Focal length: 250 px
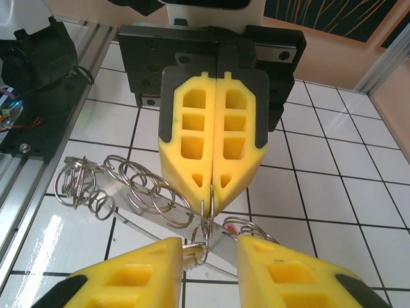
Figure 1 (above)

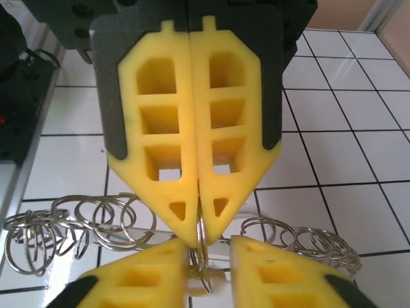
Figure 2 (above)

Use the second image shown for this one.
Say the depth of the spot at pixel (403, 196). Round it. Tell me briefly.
Depth: 15 inches.
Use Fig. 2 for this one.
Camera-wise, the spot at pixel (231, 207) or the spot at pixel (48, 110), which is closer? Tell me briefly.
The spot at pixel (231, 207).
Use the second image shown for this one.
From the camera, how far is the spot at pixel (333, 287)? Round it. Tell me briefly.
Maybe 2 inches.
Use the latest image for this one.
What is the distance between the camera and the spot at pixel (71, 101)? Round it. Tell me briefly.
Maybe 16 inches.
